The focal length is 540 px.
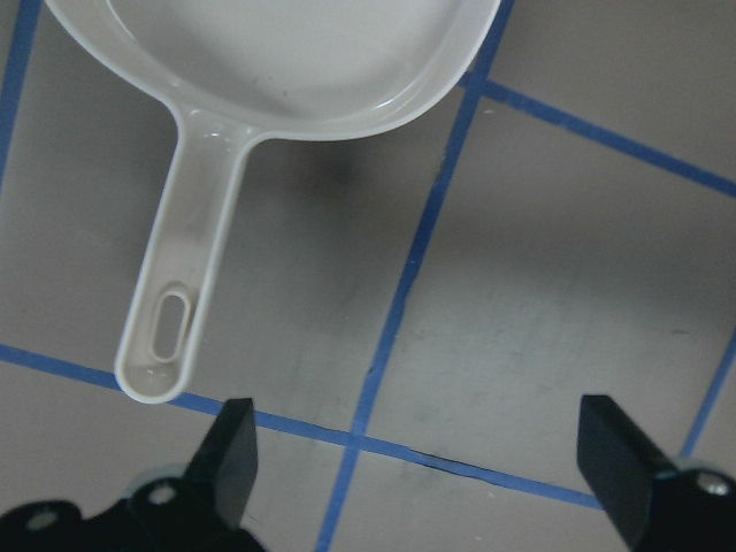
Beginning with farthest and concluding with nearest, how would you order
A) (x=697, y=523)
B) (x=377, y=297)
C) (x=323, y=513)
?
(x=323, y=513)
(x=377, y=297)
(x=697, y=523)

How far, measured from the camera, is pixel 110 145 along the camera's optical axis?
0.972 ft

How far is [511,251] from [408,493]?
0.178 m

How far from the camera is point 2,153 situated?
0.951 ft

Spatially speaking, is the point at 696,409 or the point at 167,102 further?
the point at 696,409

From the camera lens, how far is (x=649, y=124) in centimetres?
33.4

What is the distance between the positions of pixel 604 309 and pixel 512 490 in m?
0.141

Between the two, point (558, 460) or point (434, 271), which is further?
point (558, 460)

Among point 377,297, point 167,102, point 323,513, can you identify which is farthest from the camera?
point 323,513

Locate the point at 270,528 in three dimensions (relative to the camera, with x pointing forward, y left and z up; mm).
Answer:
(358, 71, -169)

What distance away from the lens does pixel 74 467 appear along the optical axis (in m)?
0.331

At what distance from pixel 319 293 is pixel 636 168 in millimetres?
215

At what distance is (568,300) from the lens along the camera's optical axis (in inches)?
13.85

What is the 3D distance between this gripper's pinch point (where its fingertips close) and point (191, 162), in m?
0.153

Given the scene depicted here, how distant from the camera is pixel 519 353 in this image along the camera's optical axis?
0.355 metres

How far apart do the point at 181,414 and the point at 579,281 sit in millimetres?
267

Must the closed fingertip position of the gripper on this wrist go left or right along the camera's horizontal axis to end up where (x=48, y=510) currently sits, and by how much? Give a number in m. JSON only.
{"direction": "left", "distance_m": 0.069}

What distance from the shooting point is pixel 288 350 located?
333 mm

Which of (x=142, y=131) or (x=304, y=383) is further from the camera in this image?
(x=304, y=383)

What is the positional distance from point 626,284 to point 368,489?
0.219 metres

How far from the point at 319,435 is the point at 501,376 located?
12.6 cm

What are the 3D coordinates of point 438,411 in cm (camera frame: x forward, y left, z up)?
(35.6, -4.1, -9.0)

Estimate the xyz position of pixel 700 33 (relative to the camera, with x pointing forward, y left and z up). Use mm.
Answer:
(327, -198, 147)

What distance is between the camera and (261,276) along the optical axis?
32.2 centimetres

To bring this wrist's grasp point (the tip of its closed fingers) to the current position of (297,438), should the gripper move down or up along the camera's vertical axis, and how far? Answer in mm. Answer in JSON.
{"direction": "down", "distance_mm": 67}

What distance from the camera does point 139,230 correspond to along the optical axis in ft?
1.009

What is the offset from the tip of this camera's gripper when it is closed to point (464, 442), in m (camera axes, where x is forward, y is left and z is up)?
(0.204, -0.047, -0.075)
